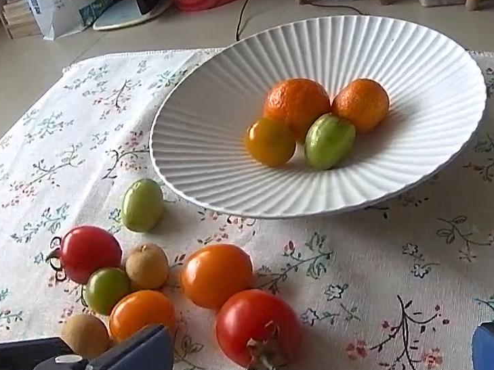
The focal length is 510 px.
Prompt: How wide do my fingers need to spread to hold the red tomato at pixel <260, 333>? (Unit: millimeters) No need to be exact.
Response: 39 mm

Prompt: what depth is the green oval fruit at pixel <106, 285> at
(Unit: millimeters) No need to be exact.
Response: 254 mm

